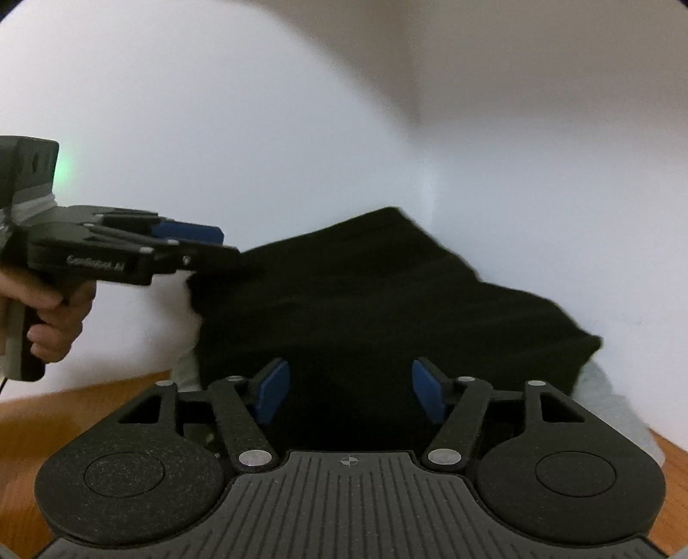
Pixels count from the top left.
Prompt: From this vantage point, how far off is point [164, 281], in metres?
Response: approximately 0.268 metres

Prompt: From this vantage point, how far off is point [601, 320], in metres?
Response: approximately 0.179 metres

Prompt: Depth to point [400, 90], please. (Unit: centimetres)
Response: approximately 29.6 centimetres

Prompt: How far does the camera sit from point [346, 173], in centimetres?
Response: approximately 30.3 centimetres

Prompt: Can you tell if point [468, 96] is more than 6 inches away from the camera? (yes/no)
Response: yes

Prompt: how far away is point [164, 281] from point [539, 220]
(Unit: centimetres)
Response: approximately 33.2 centimetres

